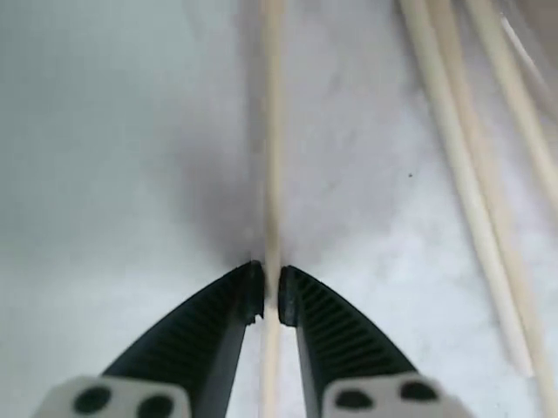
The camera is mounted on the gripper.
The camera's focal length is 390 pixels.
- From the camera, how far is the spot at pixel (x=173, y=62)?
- 129 mm.
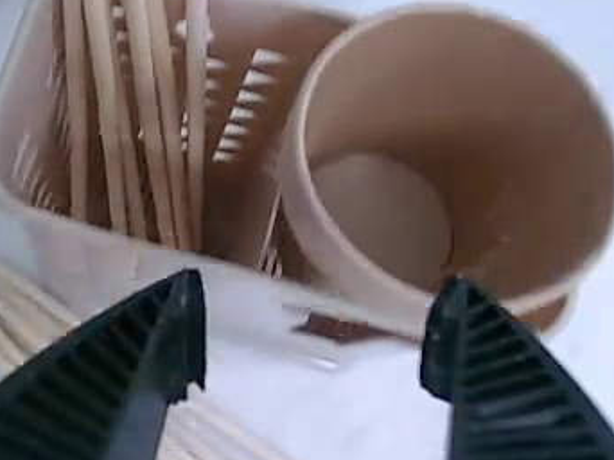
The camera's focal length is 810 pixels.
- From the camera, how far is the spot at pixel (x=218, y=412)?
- 336 mm.
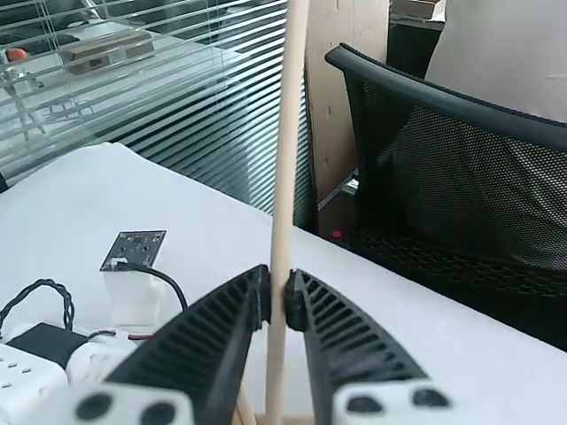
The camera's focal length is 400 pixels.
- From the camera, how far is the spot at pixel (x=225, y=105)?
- 902 mm.
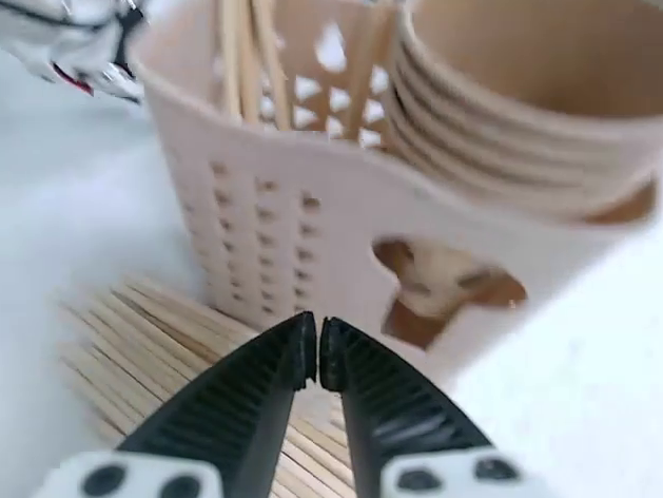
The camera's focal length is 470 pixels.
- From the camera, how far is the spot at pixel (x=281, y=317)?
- 226 mm.
